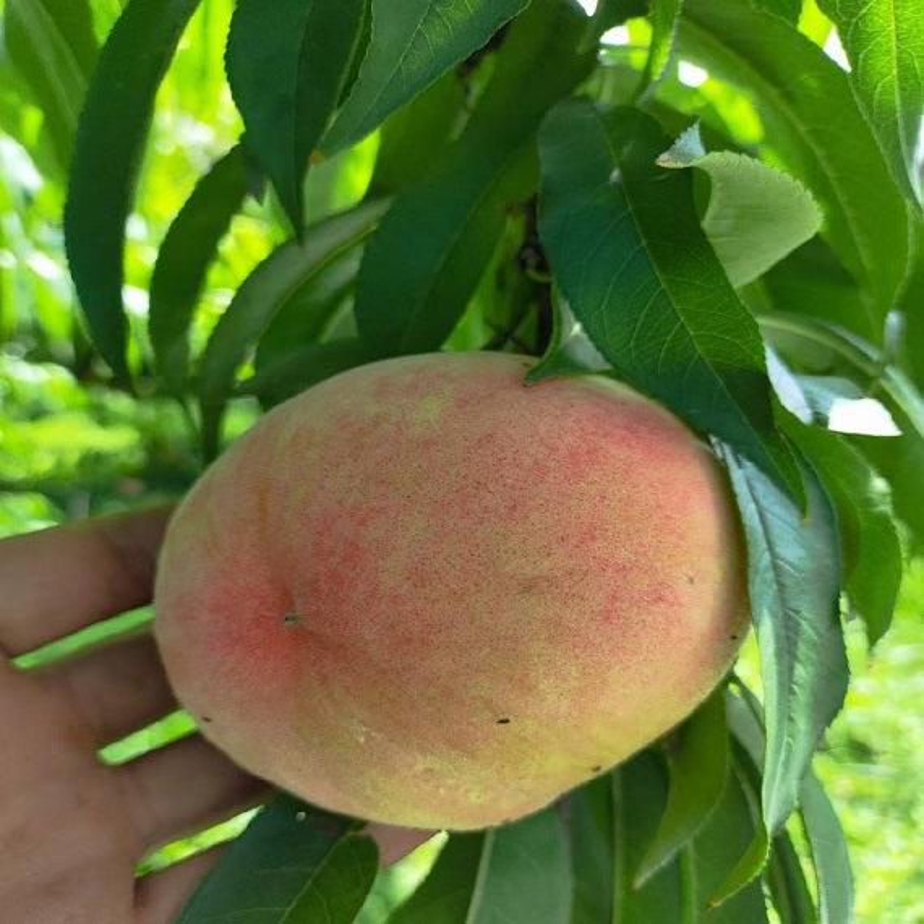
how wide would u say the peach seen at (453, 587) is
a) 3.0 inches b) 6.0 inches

a

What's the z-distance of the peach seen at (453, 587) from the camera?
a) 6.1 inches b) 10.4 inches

b

